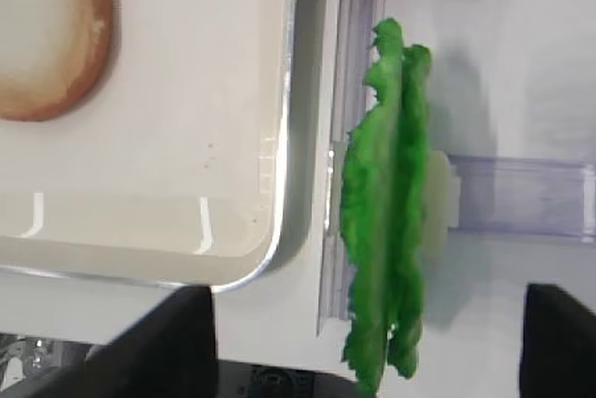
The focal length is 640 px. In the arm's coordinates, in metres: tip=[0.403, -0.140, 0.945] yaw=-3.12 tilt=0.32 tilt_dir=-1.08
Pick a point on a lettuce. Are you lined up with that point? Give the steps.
Lettuce: pixel (391, 216)
Going straight down, the gripper lands at: (398, 263)
Gap right in the image: about -0.002 m
Gap up in the image: about 0.013 m
Image right, in the arm's axes = (cos(yaw), sin(yaw)) = (cos(-3.12), sin(-3.12)) = (-1.000, -0.022)
Image up, in the arm's axes = (-sin(yaw), cos(yaw)) = (0.022, -1.000)
Move = gap right * image right + gap up * image up = -0.002 * (-1.000, -0.022) + 0.013 * (0.022, -1.000) = (0.002, -0.013) m
New position = tip + move = (0.403, -0.140) + (0.002, -0.013) = (0.405, -0.153) m
Distance to move = sqrt(0.002^2 + (-0.013)^2) = 0.013 m
Lined up (within 0.02 m)? 0.013 < 0.02, so yes
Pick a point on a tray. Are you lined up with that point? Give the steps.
Tray: pixel (227, 255)
Going straight down, the gripper lands at: (398, 263)
Gap right in the image: about -0.089 m
Gap up in the image: about -0.021 m
Image right, in the arm's axes = (cos(yaw), sin(yaw)) = (cos(-3.12), sin(-3.12)) = (-1.000, -0.022)
Image up, in the arm's axes = (-sin(yaw), cos(yaw)) = (0.022, -1.000)
Move = gap right * image right + gap up * image up = -0.089 * (-1.000, -0.022) + (-0.021) * (0.022, -1.000) = (0.089, 0.023) m
New position = tip + move = (0.403, -0.140) + (0.089, 0.023) = (0.492, -0.117) m
Distance to move = sqrt(0.089^2 + 0.023^2) = 0.092 m
Lined up (within 0.02 m)? 0.092 >= 0.02, so no
